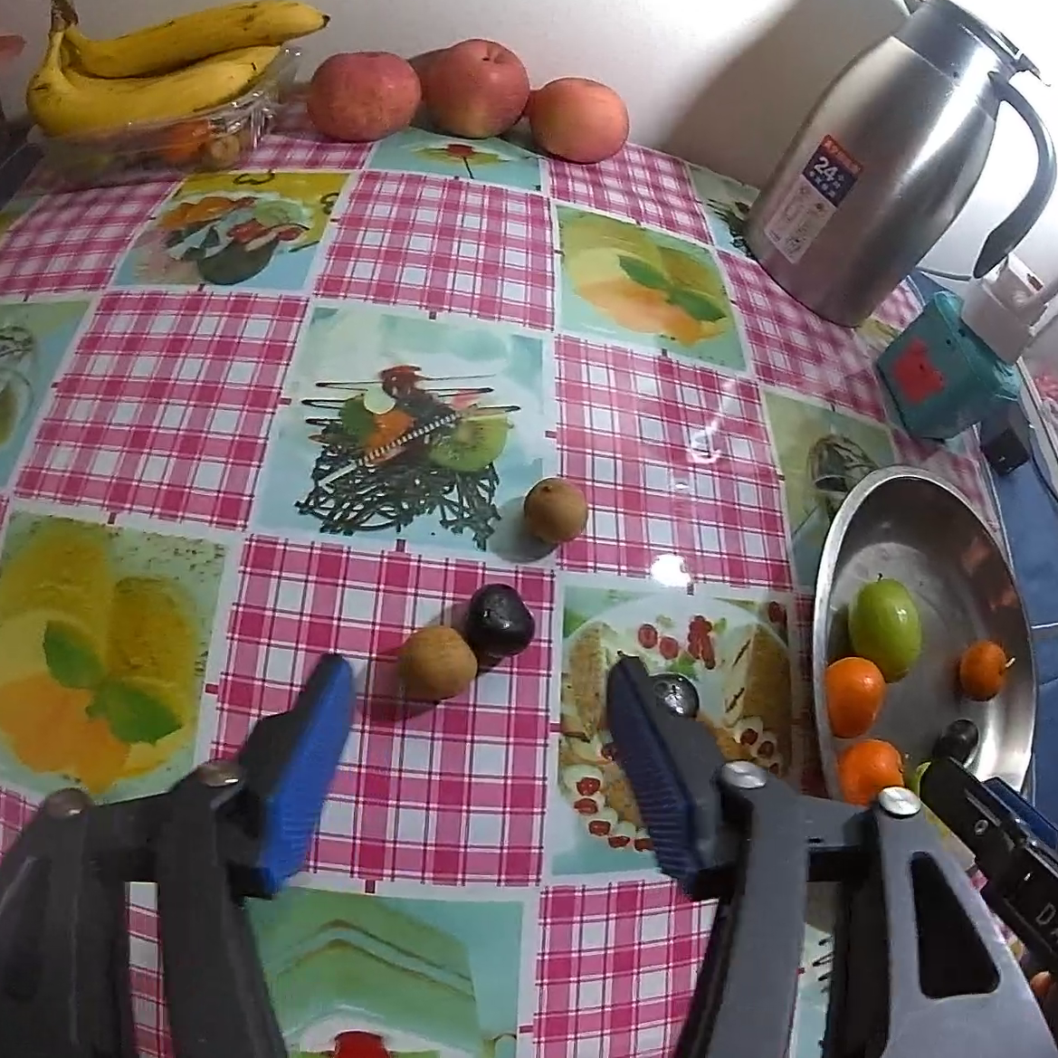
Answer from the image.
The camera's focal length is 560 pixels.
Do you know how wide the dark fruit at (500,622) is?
Roughly 1.0 in

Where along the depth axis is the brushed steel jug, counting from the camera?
Roughly 8.7 in

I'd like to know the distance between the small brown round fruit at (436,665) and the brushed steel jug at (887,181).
Roughly 14.5 in

